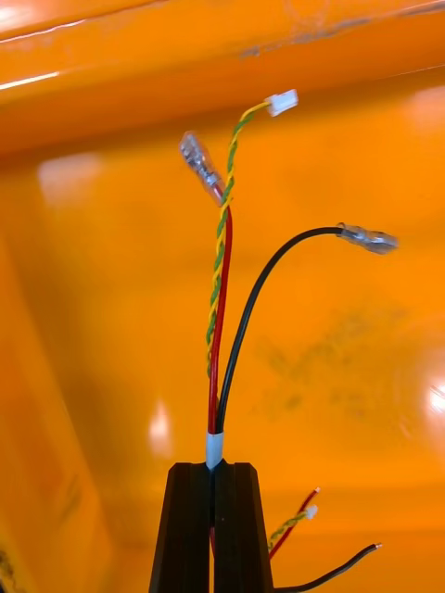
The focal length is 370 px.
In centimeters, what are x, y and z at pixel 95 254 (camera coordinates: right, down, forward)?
(-6.3, -2.2, 19.2)

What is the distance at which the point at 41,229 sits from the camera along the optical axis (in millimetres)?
189

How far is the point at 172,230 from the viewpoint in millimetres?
184

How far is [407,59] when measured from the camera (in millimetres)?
135

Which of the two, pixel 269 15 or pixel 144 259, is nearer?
pixel 269 15

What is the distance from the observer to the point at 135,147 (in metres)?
0.172

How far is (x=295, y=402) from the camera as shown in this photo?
214 mm

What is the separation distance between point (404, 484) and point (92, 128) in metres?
0.269

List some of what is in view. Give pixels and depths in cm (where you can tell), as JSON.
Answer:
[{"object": "bin floor", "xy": [352, 352], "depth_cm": 20.1}, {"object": "cables", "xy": [221, 305]}]

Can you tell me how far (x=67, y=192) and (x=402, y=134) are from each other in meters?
0.160

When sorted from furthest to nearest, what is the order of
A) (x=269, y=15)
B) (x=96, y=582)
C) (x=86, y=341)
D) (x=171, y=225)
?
(x=96, y=582) > (x=86, y=341) > (x=171, y=225) > (x=269, y=15)

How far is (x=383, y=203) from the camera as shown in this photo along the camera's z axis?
0.173 metres

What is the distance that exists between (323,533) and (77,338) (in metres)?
0.208

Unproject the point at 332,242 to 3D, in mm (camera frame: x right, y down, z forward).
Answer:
(58, -27, 181)

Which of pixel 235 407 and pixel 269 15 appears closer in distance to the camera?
pixel 269 15

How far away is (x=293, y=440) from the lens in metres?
0.223

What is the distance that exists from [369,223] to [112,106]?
0.126 metres

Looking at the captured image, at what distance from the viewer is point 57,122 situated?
0.140m
